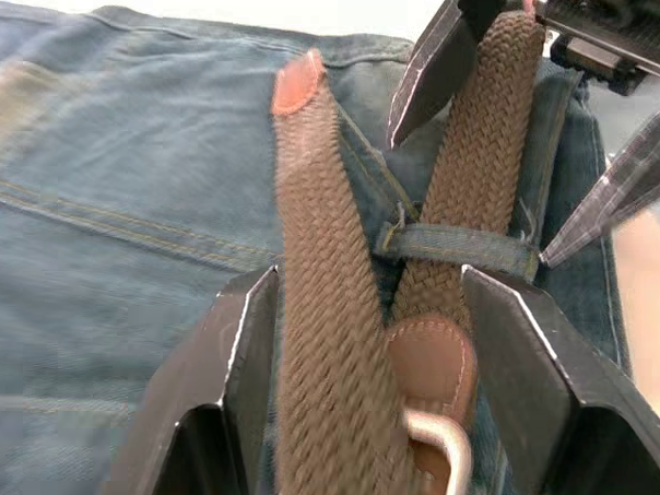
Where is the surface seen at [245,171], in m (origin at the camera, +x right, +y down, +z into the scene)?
(-0.036, -0.033, 0.187)

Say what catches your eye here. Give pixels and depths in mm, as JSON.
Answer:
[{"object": "buckle", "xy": [440, 456], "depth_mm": 90}]

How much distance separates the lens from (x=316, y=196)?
0.504 ft

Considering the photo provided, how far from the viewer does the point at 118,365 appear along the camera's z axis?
0.134m

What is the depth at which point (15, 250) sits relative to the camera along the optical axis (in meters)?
0.170

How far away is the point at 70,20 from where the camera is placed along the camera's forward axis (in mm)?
292

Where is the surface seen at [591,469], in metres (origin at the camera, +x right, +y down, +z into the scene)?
(0.037, 0.032, 0.060)

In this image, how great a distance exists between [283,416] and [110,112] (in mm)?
199

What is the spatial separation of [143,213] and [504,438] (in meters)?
0.156

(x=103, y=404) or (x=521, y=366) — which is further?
(x=103, y=404)

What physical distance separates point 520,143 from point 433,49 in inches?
1.86

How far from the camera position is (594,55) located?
0.142m

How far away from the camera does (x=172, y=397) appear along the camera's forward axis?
0.195 feet

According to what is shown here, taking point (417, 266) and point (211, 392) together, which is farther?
point (417, 266)

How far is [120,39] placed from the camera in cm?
27.4

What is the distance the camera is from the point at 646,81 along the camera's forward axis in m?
0.140

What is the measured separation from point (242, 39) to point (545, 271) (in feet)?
0.692

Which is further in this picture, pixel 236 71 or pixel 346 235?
pixel 236 71
